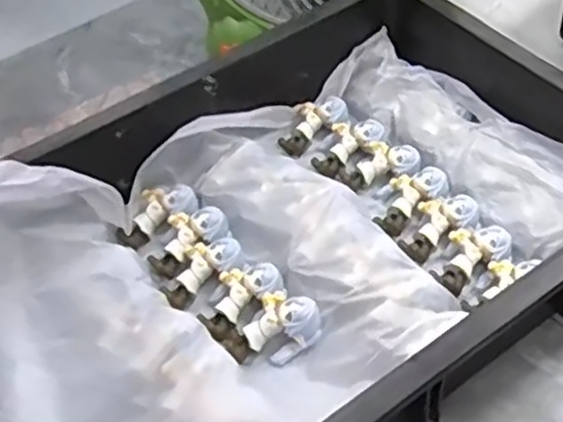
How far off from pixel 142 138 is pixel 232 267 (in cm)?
11.9

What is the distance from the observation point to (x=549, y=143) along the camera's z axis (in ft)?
1.598

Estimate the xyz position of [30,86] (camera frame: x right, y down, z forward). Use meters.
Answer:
(-0.255, -0.127, 0.753)

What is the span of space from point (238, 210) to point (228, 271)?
0.052 meters

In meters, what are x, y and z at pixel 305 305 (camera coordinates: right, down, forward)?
(0.016, 0.060, 0.442)

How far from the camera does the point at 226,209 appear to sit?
520 mm

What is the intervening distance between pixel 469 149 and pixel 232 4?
0.809 ft

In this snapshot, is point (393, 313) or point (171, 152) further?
point (171, 152)

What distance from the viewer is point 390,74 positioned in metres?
0.560

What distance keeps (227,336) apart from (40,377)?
0.397ft

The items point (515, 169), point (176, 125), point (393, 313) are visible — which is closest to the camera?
point (393, 313)

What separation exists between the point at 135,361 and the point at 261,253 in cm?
11.4

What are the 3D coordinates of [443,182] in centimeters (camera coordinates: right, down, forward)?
(11.7, -2.0, 50.1)

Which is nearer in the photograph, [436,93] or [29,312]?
[29,312]

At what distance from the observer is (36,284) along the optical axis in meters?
0.496

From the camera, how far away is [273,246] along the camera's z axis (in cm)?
50.2

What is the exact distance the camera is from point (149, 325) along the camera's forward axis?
0.467m

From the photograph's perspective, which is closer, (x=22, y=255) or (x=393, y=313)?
(x=393, y=313)

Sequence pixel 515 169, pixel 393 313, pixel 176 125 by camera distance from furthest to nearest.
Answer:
pixel 176 125 > pixel 515 169 > pixel 393 313

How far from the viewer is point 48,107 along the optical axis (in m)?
0.744

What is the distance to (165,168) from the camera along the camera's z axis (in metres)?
0.548

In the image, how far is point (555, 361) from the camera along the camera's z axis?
432 millimetres

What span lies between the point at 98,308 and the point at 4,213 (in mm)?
89
